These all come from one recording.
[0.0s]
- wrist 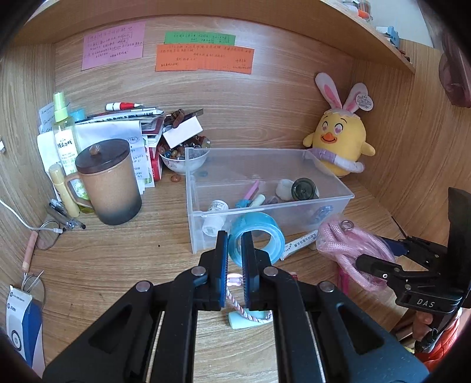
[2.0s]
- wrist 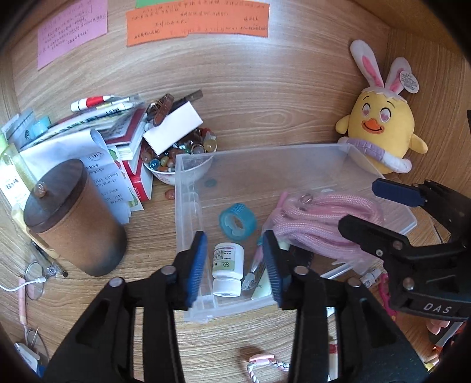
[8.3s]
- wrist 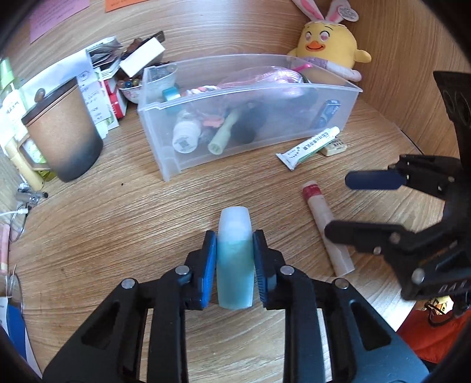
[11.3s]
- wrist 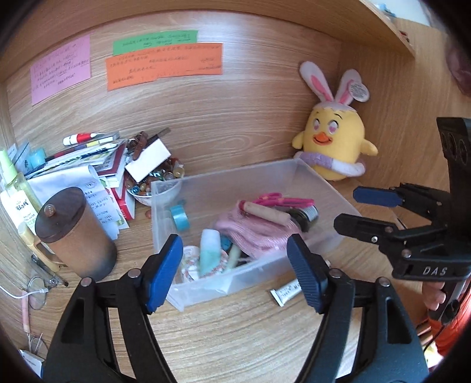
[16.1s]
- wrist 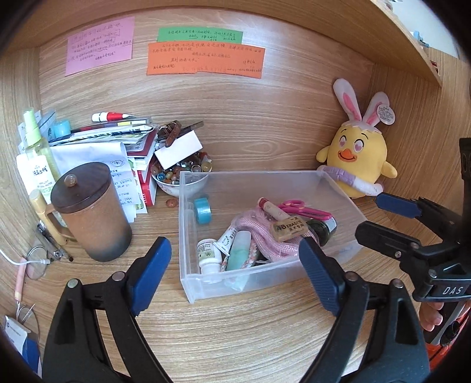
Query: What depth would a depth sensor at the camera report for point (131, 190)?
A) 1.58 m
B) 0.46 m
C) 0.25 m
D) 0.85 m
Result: C) 0.25 m
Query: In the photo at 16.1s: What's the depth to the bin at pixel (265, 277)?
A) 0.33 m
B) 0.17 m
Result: B) 0.17 m
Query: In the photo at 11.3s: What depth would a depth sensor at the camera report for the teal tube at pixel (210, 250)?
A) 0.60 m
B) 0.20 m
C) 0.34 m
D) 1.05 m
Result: B) 0.20 m
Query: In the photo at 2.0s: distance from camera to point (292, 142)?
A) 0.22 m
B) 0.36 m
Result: B) 0.36 m
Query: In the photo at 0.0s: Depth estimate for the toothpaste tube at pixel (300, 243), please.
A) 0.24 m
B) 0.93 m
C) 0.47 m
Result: A) 0.24 m
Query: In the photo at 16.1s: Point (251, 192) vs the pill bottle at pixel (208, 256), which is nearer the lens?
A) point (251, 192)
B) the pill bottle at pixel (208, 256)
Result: B) the pill bottle at pixel (208, 256)
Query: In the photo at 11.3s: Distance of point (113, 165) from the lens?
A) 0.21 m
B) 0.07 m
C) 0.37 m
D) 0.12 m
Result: A) 0.21 m
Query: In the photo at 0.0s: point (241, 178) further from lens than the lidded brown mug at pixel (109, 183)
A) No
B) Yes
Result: B) Yes
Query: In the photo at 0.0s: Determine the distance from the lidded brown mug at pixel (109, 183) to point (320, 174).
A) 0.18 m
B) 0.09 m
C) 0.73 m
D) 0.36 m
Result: D) 0.36 m
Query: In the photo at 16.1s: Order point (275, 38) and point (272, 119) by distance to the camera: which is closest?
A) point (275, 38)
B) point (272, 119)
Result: A) point (275, 38)
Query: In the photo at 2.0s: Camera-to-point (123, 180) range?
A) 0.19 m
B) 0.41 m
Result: A) 0.19 m
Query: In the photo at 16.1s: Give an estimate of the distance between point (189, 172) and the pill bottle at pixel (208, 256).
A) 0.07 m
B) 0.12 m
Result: B) 0.12 m
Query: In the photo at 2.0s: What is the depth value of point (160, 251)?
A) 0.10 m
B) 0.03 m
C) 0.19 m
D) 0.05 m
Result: C) 0.19 m
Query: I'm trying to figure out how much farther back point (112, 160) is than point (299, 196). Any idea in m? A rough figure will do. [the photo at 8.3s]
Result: 0.03 m
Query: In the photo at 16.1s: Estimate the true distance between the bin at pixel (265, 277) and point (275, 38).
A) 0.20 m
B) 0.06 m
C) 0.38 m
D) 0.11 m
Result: C) 0.38 m
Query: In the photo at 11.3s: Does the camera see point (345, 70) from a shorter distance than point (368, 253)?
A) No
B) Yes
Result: A) No
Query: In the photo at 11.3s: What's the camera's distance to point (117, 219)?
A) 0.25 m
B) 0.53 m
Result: A) 0.25 m
